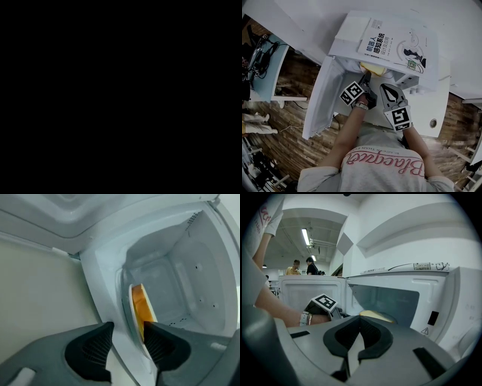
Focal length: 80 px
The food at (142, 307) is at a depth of 12.6 centimeters.
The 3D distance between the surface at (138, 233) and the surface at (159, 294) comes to 28.7 centimeters.
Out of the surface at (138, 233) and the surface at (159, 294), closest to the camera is the surface at (138, 233).
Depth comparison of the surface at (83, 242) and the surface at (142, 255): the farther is the surface at (142, 255).
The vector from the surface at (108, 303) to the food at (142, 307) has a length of 5.5 centimeters.
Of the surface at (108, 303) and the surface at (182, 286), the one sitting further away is the surface at (182, 286).
